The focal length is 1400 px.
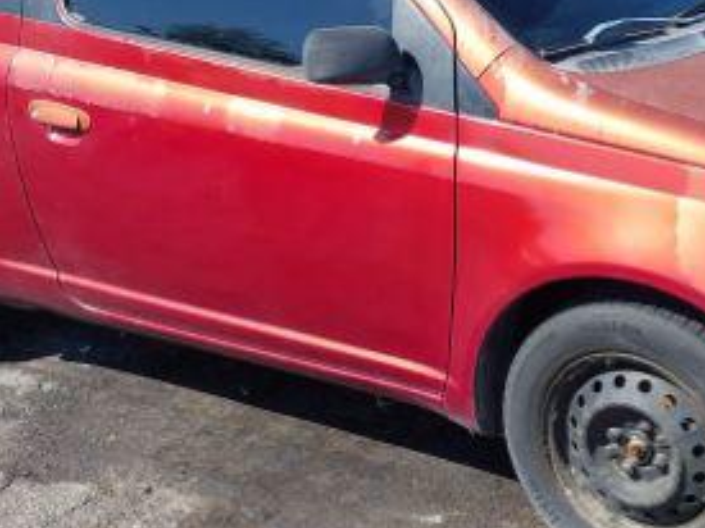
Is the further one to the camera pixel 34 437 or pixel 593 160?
pixel 34 437

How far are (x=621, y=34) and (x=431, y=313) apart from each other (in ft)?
2.71

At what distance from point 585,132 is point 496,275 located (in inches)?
15.2

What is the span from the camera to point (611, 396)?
3.08m

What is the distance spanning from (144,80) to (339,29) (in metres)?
0.71

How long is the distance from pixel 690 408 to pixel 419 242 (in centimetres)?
73

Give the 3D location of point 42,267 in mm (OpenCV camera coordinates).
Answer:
(-900, 10, 4152)

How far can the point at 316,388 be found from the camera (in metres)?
4.36

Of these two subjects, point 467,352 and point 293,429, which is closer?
point 467,352

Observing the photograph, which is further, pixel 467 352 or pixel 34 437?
pixel 34 437

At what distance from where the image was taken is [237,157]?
137 inches

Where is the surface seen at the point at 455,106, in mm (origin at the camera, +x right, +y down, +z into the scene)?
(233, -358, 3160)

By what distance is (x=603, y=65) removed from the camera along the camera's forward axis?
3.18 meters

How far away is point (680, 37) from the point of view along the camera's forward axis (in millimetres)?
3406

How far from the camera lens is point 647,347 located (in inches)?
116

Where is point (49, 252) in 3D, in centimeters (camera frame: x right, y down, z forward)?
(-87, -3, 409)

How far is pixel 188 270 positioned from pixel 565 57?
1.18 meters

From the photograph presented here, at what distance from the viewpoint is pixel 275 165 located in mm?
3427

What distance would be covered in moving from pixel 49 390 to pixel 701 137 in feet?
7.95

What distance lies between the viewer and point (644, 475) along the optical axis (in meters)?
3.11

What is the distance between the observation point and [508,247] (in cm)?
309
